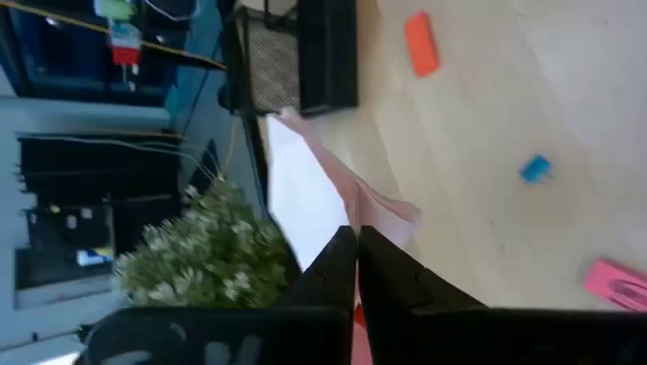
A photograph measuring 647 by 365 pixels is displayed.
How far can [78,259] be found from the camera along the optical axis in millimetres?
2642

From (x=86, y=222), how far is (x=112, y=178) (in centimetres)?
97.8

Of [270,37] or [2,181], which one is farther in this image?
[2,181]

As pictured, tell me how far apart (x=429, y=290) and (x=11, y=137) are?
4487 mm

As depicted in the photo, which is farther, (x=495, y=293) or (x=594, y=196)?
(x=495, y=293)

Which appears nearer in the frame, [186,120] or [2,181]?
[2,181]

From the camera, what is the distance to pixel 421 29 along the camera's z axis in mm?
267

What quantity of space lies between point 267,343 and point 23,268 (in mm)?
3532

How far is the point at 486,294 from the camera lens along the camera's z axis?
0.23 m

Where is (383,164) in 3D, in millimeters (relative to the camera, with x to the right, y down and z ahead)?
(57, -17, 314)

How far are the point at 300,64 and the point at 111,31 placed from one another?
210.9cm

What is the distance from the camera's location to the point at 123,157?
371.0 centimetres

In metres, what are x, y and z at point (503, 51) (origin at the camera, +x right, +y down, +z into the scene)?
(0.120, -0.087, 0.217)

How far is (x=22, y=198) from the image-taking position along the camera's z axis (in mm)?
3024

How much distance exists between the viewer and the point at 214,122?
3177 millimetres

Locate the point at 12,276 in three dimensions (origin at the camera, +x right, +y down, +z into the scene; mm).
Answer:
(-2618, 789, 2744)

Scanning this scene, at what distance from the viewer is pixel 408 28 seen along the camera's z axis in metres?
0.28

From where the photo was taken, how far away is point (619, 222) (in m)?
0.17

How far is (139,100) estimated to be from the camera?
3.99m

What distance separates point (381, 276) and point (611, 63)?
0.19m

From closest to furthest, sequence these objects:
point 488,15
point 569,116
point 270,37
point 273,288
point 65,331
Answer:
point 569,116, point 488,15, point 273,288, point 270,37, point 65,331

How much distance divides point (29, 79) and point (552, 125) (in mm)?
4551

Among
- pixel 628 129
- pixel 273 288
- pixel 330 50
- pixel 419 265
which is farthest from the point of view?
pixel 330 50
